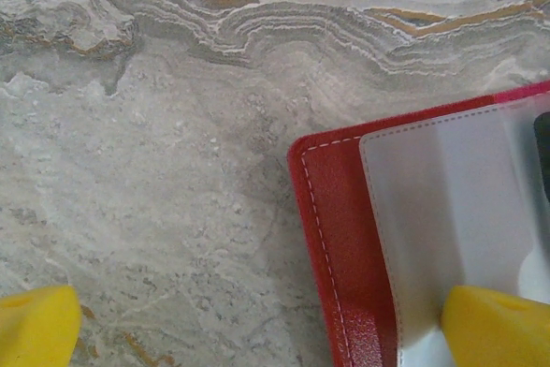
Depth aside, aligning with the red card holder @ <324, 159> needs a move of two centimetres right and three centimetres up.
